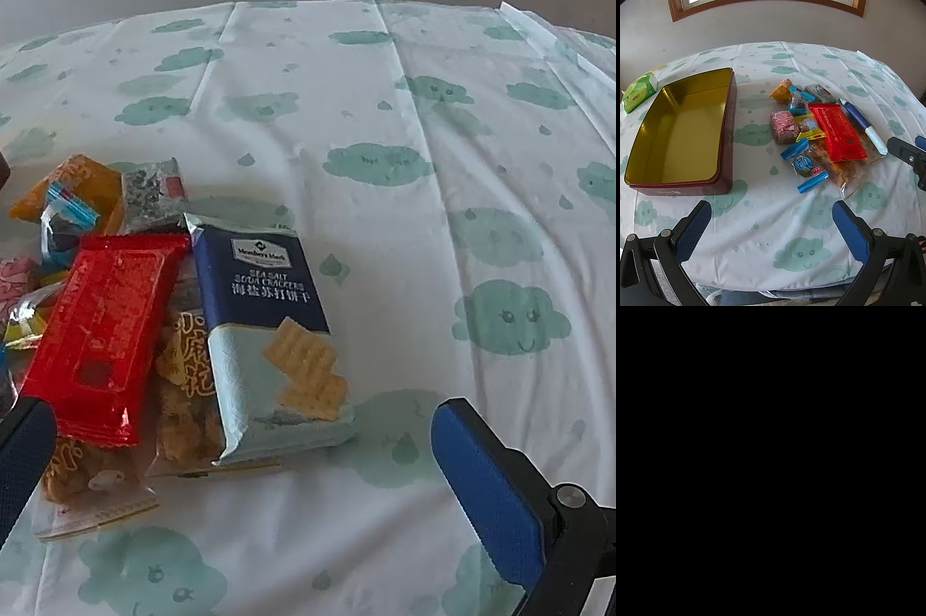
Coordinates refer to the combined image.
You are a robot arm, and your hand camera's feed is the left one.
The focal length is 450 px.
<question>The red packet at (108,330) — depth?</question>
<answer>about 178 mm</answer>
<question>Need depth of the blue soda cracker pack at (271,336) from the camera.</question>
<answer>about 179 mm</answer>
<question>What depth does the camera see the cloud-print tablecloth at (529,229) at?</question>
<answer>about 244 mm</answer>
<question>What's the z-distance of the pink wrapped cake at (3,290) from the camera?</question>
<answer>about 196 mm</answer>
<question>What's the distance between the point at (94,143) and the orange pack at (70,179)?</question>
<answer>about 93 mm</answer>
